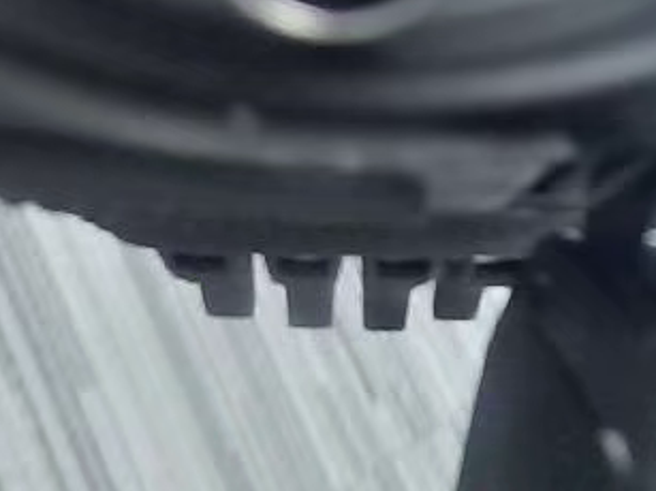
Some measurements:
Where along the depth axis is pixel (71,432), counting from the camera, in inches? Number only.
25.4

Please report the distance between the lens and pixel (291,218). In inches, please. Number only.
2.6

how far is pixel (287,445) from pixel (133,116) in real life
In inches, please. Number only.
28.9

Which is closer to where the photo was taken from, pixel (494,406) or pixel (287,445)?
pixel (494,406)

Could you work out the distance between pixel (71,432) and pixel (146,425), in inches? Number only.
2.9

